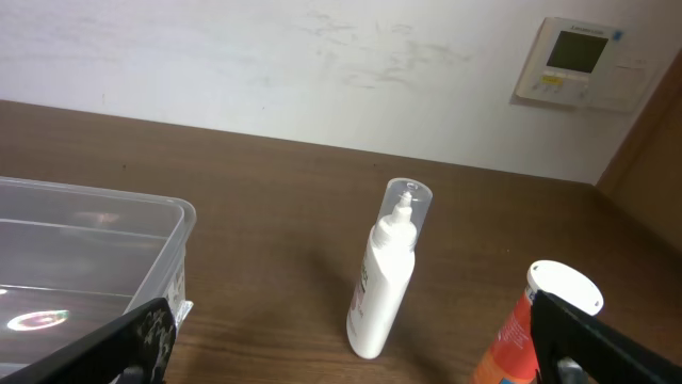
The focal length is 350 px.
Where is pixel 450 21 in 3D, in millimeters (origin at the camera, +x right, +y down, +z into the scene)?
(169, -255, 518)

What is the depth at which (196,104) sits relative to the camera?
57.7cm

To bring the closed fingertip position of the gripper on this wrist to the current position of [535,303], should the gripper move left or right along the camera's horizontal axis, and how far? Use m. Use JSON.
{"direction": "right", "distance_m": 0.050}

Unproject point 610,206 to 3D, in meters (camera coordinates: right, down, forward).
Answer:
(0.477, 0.027, 0.600)

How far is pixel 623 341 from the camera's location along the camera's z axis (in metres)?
0.06

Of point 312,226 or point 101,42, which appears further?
point 101,42

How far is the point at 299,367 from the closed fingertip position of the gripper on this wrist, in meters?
0.19

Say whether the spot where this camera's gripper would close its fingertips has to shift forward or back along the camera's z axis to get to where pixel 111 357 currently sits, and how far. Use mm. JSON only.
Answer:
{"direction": "back", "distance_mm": 29}

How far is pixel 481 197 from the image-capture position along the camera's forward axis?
0.55 metres

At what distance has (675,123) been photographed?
542 mm

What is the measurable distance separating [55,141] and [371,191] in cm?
45.3

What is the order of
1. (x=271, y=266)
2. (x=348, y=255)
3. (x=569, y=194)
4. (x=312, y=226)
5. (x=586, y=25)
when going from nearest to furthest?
1. (x=271, y=266)
2. (x=348, y=255)
3. (x=312, y=226)
4. (x=586, y=25)
5. (x=569, y=194)

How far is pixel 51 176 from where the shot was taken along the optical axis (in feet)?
1.35

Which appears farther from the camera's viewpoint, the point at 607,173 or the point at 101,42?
the point at 607,173

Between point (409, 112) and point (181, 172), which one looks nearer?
point (181, 172)

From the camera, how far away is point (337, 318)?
0.989 ft

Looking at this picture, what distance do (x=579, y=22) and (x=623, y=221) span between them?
323 mm

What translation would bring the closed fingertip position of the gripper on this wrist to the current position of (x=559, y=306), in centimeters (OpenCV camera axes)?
(5.0, -0.9, -1.8)

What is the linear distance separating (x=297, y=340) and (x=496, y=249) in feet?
0.92

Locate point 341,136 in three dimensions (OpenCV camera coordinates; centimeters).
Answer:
(0.6, -9.7, 61.2)

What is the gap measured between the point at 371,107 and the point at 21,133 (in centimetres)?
51.8

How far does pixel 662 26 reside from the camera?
520 millimetres

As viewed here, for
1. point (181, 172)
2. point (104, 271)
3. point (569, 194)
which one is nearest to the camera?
point (104, 271)

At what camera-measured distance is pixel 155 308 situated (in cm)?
8.3

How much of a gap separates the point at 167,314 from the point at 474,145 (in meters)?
0.62

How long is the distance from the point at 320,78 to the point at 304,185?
190 millimetres

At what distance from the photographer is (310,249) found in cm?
37.6
